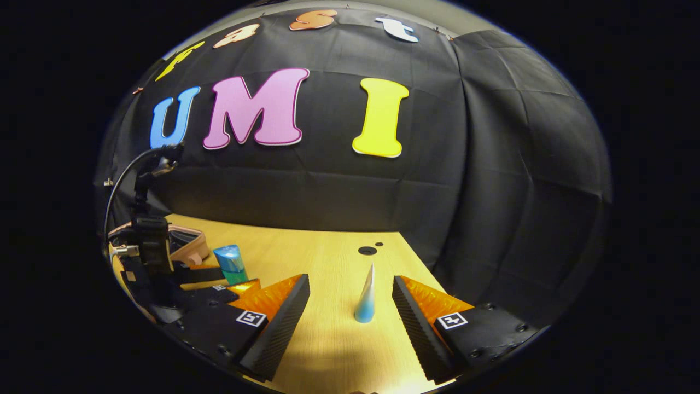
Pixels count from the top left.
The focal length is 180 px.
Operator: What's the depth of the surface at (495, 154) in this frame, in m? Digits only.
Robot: 0.449
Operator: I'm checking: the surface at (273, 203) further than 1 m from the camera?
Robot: No.
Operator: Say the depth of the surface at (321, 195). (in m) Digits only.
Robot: 0.555
